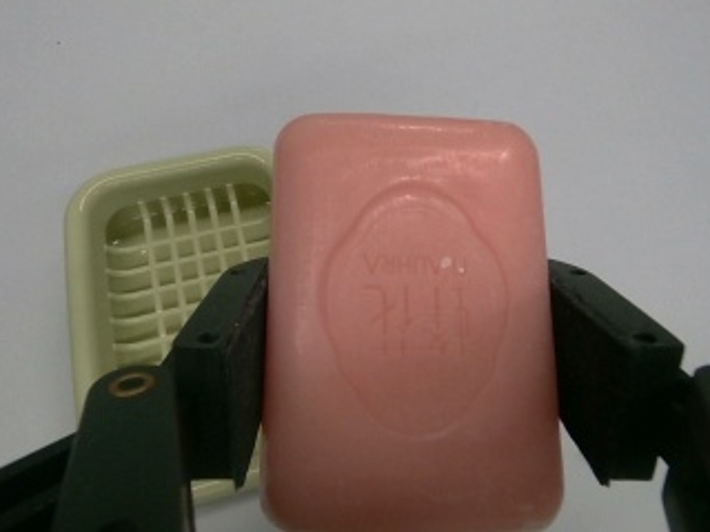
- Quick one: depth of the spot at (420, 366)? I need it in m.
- 0.079 metres
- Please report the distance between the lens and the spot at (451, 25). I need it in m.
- 0.264 metres
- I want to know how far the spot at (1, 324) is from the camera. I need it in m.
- 0.190 metres
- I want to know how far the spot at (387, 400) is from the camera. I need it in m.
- 0.078 metres
